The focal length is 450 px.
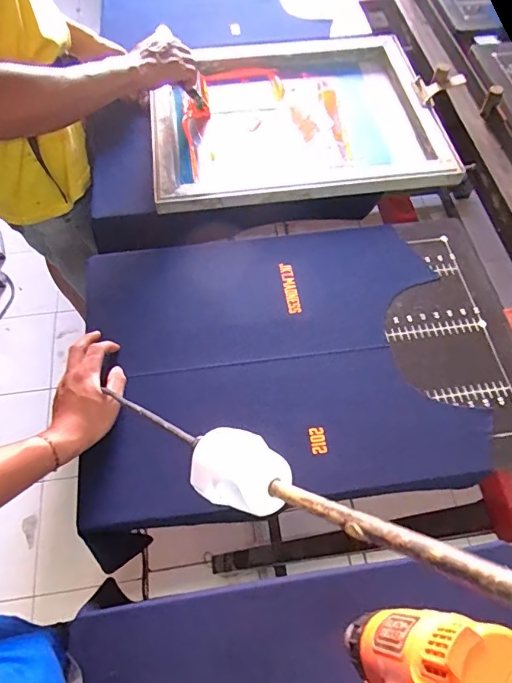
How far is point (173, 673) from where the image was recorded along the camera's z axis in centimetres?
46.0

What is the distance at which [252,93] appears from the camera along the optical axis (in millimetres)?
885

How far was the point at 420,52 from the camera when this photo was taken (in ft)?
3.012

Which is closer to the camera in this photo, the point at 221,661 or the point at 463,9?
the point at 221,661

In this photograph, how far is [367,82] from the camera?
0.911 meters

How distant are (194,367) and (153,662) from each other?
33.2cm

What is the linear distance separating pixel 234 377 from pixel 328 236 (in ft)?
0.979

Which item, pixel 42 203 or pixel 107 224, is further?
pixel 42 203

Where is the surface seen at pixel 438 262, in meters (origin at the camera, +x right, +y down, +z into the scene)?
(0.281, -0.122, 0.690)

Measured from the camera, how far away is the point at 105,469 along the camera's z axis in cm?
52.6

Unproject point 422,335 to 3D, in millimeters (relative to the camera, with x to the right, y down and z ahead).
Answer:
(238, -9, 638)

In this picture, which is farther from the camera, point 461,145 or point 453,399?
point 461,145

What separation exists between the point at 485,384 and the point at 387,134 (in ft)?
1.595

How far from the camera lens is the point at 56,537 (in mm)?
1385

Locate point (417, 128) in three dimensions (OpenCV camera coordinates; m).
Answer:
(0.295, -0.389, 0.817)

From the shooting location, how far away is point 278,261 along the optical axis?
69.9 cm

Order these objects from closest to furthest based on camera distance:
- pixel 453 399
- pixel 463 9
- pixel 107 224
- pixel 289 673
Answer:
pixel 289 673 → pixel 453 399 → pixel 107 224 → pixel 463 9

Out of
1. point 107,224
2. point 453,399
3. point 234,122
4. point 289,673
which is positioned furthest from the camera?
point 234,122

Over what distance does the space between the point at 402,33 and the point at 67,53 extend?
0.698 metres

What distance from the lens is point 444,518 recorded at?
26.30 inches

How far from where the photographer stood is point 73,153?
78.6 cm

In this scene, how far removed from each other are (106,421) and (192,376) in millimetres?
122

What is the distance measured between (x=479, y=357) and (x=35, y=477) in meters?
0.576
